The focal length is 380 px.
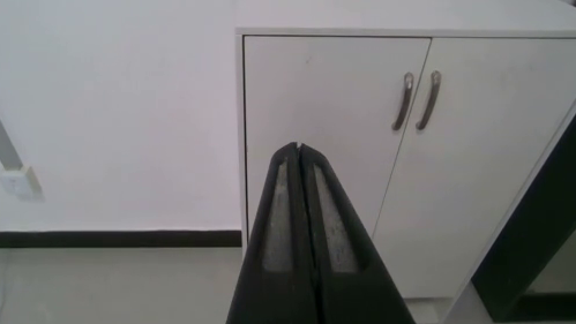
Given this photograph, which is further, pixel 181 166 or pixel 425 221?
pixel 181 166

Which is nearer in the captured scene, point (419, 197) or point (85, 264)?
point (419, 197)

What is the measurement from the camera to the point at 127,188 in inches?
34.05

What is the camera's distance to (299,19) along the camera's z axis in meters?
0.45

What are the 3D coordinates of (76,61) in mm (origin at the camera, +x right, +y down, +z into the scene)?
(-385, -183, 673)

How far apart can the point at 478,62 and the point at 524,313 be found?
2.376 feet

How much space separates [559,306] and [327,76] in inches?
34.11

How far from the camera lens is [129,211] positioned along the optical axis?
910 millimetres

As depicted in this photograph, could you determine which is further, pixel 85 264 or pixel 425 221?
pixel 85 264

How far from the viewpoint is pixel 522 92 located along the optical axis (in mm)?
505

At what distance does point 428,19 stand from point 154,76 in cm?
48.2

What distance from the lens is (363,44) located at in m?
0.44

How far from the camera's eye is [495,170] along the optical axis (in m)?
0.58

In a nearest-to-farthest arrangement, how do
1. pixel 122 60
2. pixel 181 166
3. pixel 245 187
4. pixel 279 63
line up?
pixel 279 63
pixel 245 187
pixel 122 60
pixel 181 166

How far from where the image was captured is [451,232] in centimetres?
67.3

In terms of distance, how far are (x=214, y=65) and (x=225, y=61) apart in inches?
1.07

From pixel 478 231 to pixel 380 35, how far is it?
420mm

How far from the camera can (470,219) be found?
0.66m

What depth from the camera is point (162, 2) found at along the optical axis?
2.058 feet

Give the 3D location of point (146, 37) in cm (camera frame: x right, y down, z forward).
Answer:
(-25.0, -21.9, 65.8)

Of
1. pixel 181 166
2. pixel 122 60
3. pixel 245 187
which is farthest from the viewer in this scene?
pixel 181 166

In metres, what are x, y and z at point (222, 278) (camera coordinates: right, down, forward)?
(-0.166, 0.294, 0.939)

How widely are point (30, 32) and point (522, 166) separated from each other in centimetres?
83.1
